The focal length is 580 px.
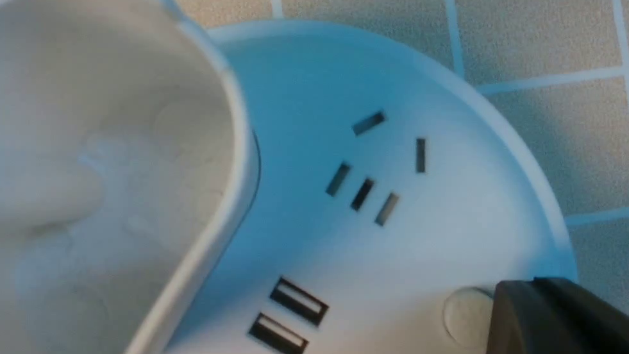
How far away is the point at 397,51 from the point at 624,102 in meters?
0.073

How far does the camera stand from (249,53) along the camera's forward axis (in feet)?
0.437

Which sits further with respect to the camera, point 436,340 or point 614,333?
point 436,340

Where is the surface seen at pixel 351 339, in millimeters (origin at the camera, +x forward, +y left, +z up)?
(128, -8, -36)

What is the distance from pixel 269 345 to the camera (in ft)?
0.421

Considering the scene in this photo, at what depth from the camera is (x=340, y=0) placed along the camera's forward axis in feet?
0.520

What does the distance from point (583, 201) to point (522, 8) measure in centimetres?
5.6

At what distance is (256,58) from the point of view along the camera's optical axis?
0.436ft

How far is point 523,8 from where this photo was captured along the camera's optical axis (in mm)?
162

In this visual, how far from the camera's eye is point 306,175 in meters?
0.132

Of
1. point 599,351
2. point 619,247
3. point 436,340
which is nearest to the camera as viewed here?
point 599,351

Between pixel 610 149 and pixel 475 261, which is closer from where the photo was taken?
pixel 475 261

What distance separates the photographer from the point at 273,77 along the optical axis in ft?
0.435

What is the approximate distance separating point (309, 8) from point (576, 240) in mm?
95

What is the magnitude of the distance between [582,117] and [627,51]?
2.3 cm

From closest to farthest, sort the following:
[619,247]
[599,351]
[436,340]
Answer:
1. [599,351]
2. [436,340]
3. [619,247]

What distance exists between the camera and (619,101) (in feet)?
0.529

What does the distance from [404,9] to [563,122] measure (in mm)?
53

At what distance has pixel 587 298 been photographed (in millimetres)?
106

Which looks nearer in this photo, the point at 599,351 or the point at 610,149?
the point at 599,351

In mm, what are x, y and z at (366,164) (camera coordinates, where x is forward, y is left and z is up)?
(132, -12, 3)

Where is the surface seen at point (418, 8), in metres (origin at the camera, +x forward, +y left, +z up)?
(0.159, -0.029, 0.046)

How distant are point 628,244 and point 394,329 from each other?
75 mm
